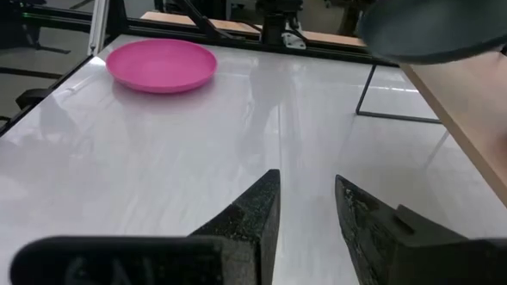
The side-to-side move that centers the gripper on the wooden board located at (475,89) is 0.223 m to the right.
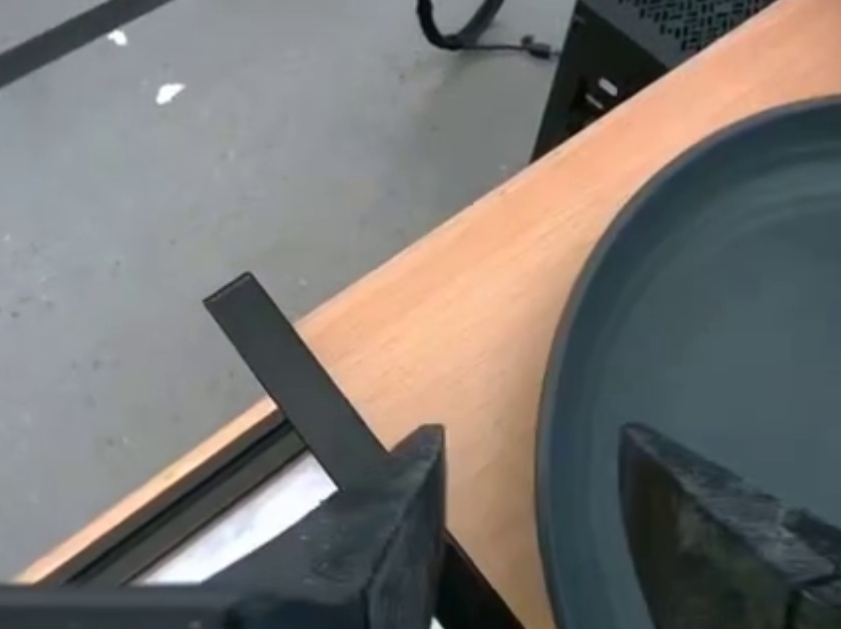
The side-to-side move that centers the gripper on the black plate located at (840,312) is 0.088 m to the right.
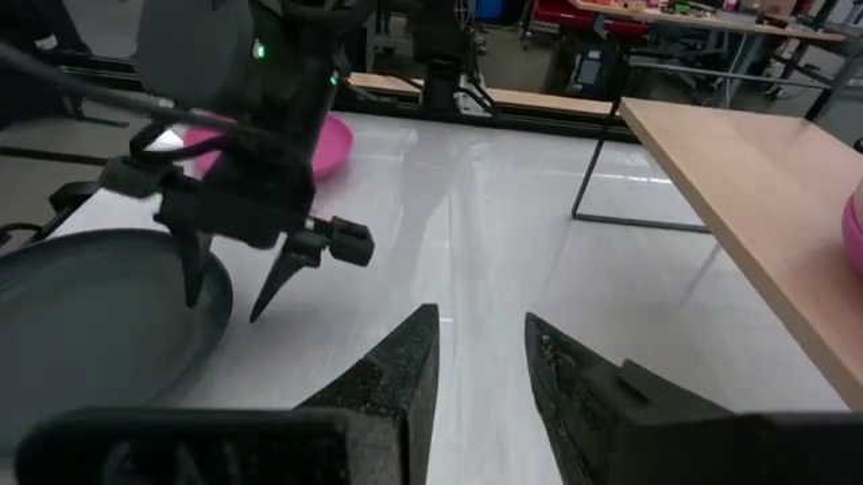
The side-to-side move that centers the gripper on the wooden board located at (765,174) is 0.238 m to the right.
